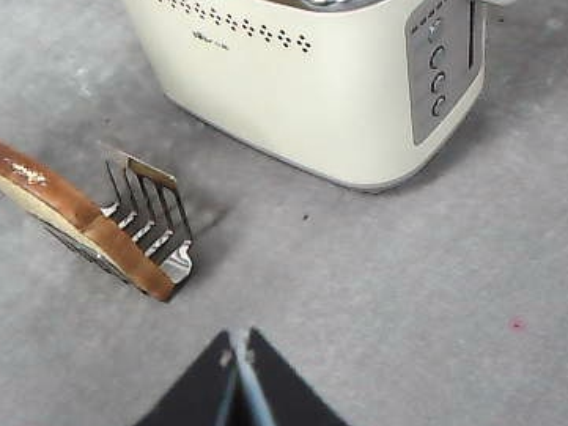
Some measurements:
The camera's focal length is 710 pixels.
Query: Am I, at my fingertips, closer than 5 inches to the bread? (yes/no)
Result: No
